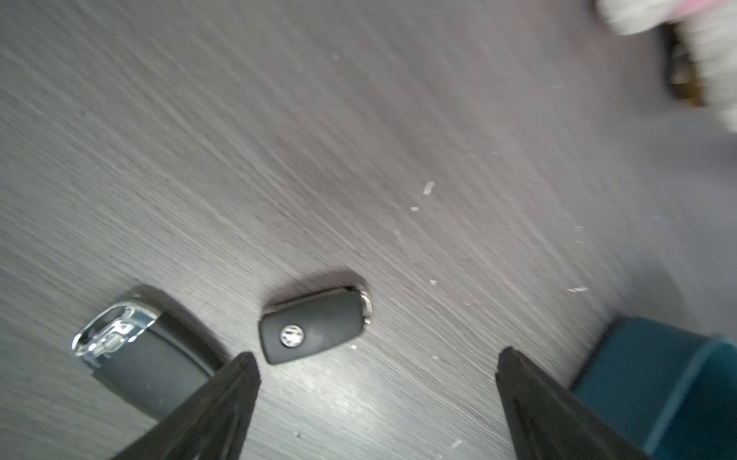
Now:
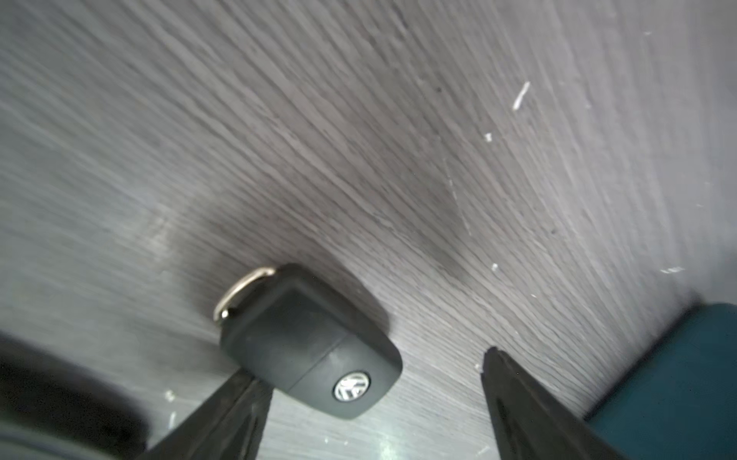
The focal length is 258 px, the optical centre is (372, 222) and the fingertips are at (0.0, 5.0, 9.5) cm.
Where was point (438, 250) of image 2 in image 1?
[394, 271]
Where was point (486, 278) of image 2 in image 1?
[429, 290]
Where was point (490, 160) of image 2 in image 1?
[417, 220]
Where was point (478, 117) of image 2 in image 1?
[406, 199]
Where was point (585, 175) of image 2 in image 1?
[480, 225]
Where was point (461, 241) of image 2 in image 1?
[408, 265]
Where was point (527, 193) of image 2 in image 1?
[444, 236]
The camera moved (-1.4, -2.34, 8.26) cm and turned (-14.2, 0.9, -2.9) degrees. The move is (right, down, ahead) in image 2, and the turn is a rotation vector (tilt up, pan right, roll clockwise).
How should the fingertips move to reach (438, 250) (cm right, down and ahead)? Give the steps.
In image 1: (394, 271)
Lens distortion: small
Without the rotation = (394, 271) rotated by (14.2, -0.9, 2.9) degrees = (389, 207)
Parallax in x = 389 − 438 = -49 px
Pixels from centre = 389 − 372 = 17 px
Depth = (focal length × move right − pixels from centre × move ahead) / parallax = (258 × (-1.4) − 17 × 8.26) / (-49) = (-361.2 − 140.42) / (-49) = -501.62 / (-49) = 10.2 cm
Right of the camera = (x − centre x) × depth / focal length = (438 − 372) × 10.2 / 258 = 2.6 cm
Down from the camera = (y − centre y) × depth / focal length = (250 − 222) × 10.2 / 258 = 1.1 cm
Offset = (right, down, depth) − fingertips = (2.6, 1.1, 10.2) − (0.0, 5.0, 9.5) = (2.6, -3.9, 0.7) cm
Between the fingers? no
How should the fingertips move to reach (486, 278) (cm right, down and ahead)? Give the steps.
In image 1: (429, 290)
Lens distortion: small
Without the rotation = (429, 290) rotated by (14.2, -0.9, 2.9) degrees = (421, 227)
Parallax in x = 421 − 486 = -65 px
Pixels from centre = 421 − 372 = 49 px
Depth = (focal length × move right − pixels from centre × move ahead) / parallax = (258 × (-1.4) − 49 × 8.26) / (-65) = (-361.2 − 404.74) / (-65) = -765.94 / (-65) = 11.8 cm
Right of the camera ≈ 5.2 cm
Down from the camera ≈ 2.4 cm
Offset = (right, down, depth) − fingertips = (5.2, 2.4, 11.8) − (0.0, 5.0, 9.5) = (5.2, -2.6, 2.3) cm
Between the fingers? no
